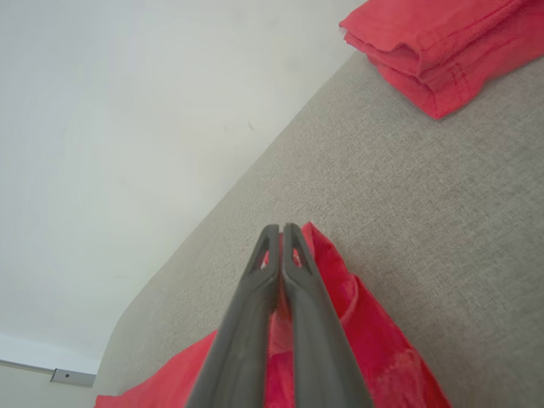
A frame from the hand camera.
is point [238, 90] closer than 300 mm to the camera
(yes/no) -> no
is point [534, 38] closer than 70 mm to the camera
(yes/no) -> no
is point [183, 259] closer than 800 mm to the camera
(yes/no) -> yes
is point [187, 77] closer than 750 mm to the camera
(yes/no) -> yes
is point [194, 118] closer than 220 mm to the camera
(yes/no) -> no
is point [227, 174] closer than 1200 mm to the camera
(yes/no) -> yes
